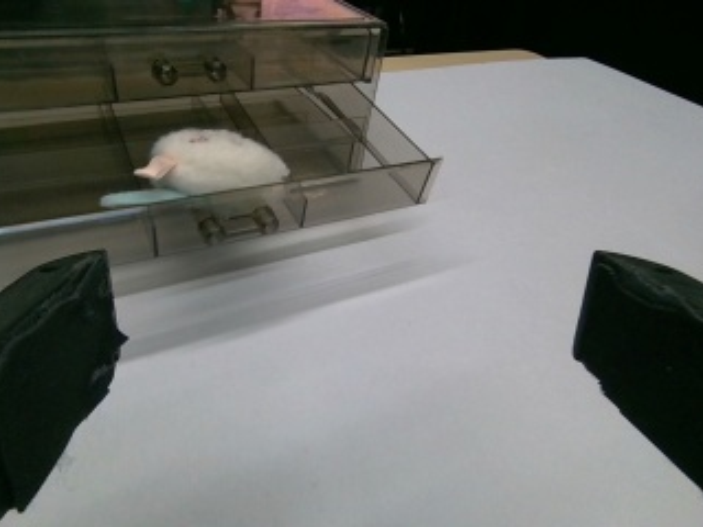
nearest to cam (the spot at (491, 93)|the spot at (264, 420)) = The spot at (264, 420)
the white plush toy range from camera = 0.196m
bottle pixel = Bottle not visible
